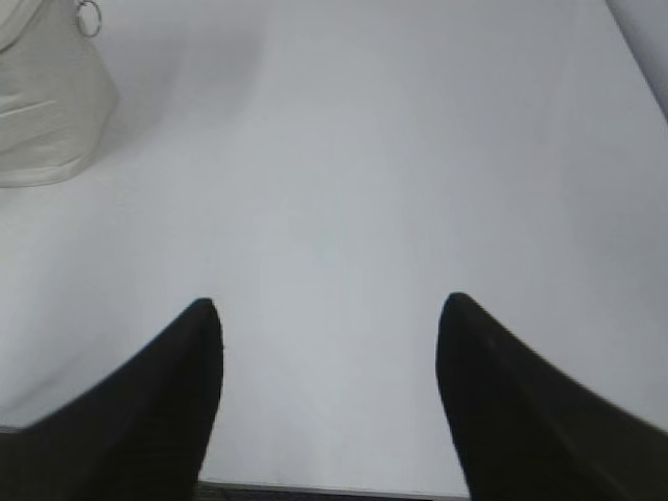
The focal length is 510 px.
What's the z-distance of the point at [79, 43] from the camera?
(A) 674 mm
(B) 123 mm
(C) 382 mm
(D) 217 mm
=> C
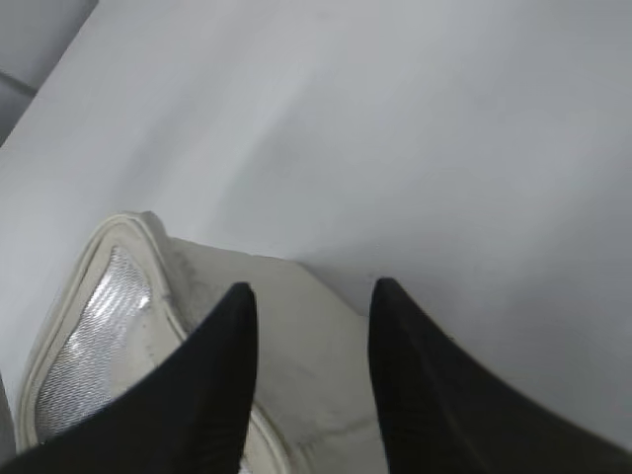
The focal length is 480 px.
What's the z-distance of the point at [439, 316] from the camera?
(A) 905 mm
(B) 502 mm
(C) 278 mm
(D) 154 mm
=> C
